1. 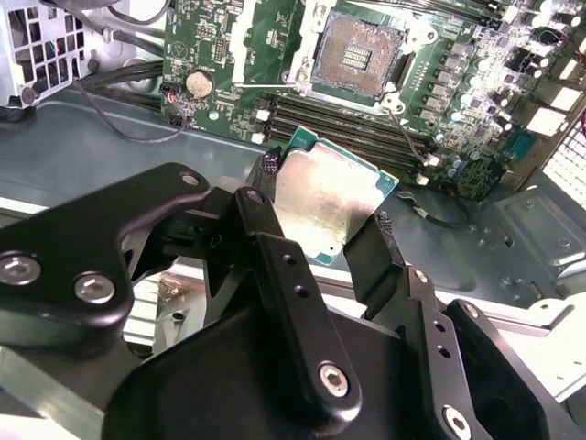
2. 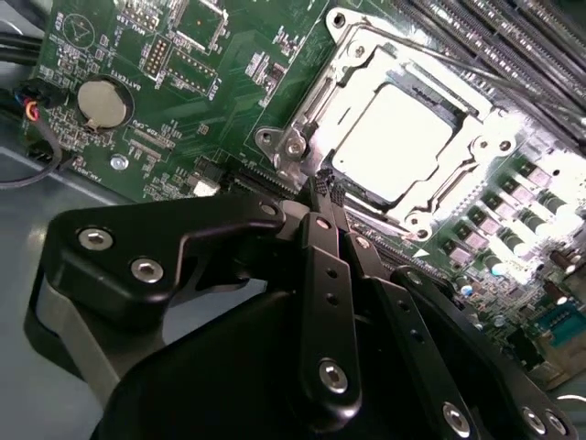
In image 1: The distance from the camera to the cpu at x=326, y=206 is 150 millimetres.
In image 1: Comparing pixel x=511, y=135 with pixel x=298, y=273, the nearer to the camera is pixel x=298, y=273.
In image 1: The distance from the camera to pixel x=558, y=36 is 246 millimetres.
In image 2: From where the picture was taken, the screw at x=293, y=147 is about 160 millimetres away.
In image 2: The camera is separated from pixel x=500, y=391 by 82 millimetres.
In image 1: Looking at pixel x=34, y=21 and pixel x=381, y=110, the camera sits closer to pixel x=34, y=21.
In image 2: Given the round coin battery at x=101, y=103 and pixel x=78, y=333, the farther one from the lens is the round coin battery at x=101, y=103.
